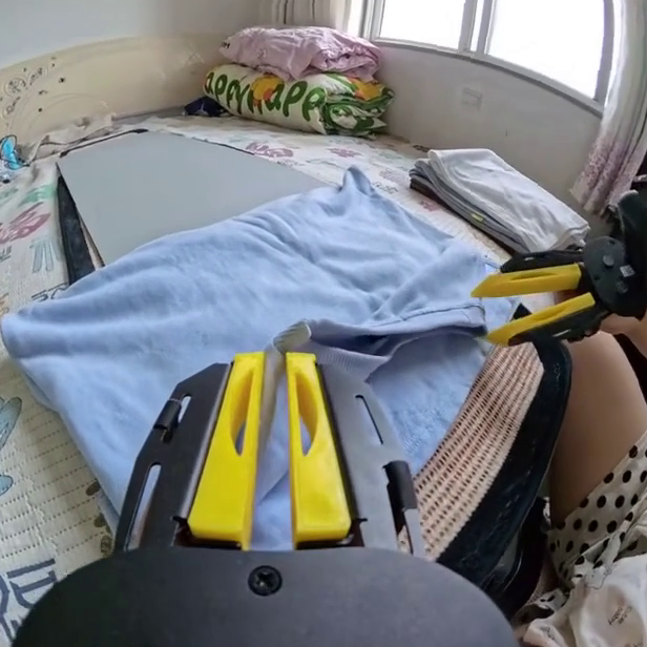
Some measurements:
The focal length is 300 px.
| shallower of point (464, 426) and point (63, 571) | point (63, 571) |
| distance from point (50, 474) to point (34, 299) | 410 millimetres |
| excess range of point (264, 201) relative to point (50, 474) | 538 millimetres |
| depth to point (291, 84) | 1903 millimetres |
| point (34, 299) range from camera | 423 millimetres |
